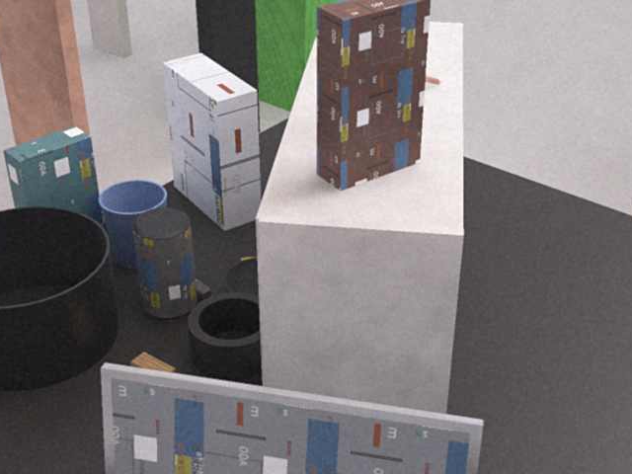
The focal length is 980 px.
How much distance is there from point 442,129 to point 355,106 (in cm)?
17.2

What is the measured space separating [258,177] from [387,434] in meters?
0.624

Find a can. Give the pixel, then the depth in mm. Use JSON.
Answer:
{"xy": [165, 263], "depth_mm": 1127}

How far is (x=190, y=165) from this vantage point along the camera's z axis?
1.365 m

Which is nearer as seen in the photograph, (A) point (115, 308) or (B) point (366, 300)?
(B) point (366, 300)

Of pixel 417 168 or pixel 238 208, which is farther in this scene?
pixel 238 208

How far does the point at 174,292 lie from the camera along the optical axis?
115.2 cm

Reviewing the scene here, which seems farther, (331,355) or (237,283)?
(237,283)

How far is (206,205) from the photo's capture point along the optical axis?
1.361 meters

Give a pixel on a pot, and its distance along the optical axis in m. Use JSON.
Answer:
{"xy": [18, 275], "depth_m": 1.212}

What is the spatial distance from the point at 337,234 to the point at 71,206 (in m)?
0.497

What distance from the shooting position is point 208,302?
1.124 metres

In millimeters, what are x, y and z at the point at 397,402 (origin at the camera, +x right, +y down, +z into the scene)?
(80, 162, 953)

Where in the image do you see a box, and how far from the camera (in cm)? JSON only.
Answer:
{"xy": [369, 88], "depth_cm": 86.3}

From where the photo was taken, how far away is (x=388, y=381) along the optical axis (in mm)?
940

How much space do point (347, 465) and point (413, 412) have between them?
7.5 centimetres

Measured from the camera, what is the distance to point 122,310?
1.191m

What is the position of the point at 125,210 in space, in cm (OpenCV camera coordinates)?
(-24.8, -3.4, 128.4)

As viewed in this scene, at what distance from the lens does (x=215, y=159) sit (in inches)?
50.71

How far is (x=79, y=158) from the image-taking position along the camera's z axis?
1208 mm
